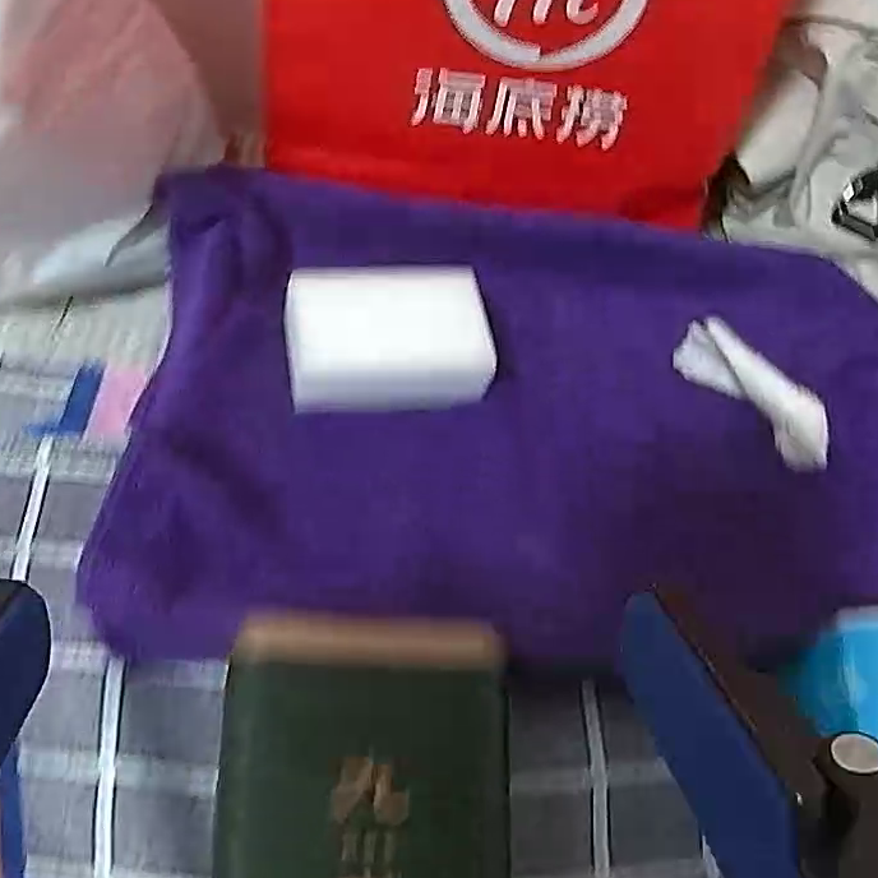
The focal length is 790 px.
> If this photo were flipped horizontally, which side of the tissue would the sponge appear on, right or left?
right
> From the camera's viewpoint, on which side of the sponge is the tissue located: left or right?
right
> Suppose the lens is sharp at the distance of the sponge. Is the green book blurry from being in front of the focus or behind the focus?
in front of the focus
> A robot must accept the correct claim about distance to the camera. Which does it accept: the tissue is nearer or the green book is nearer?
the green book is nearer
